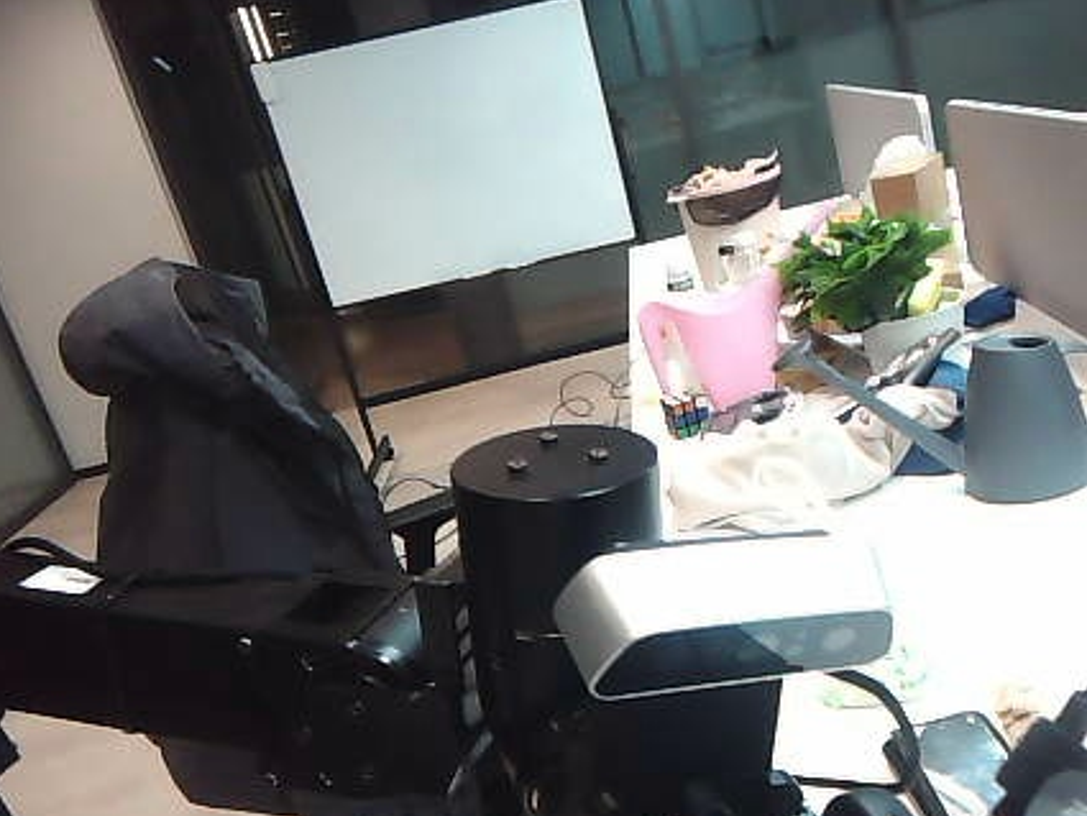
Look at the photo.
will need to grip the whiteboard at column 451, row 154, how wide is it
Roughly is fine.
1.2 meters, roughly.
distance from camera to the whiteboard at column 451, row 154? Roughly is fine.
Maybe 4.3 meters.
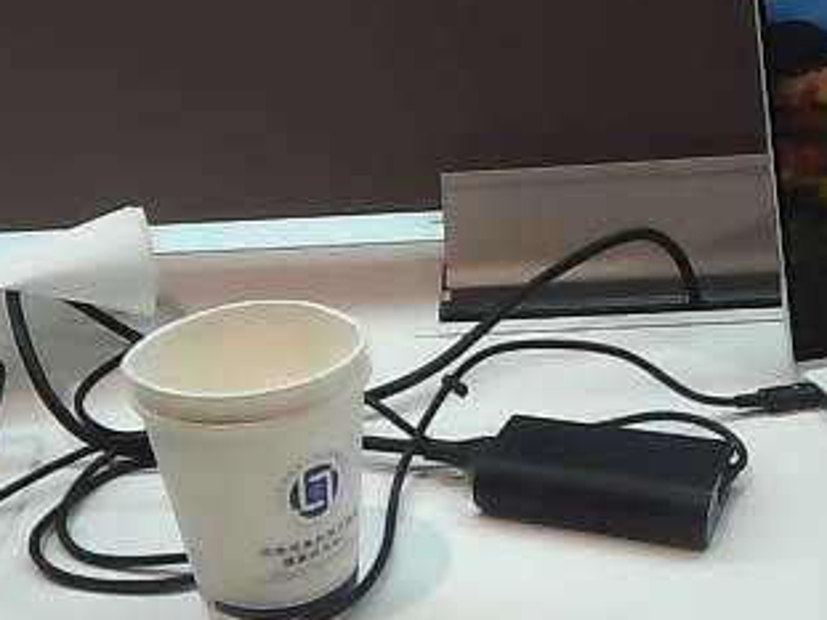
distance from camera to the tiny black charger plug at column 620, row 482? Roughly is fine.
Maybe 0.4 meters.
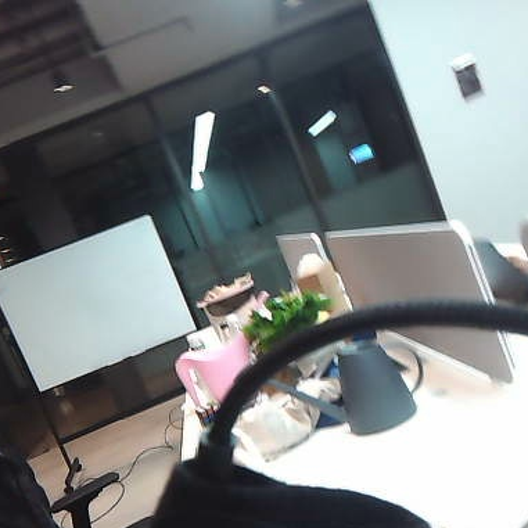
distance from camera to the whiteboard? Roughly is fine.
Maybe 4.5 meters.
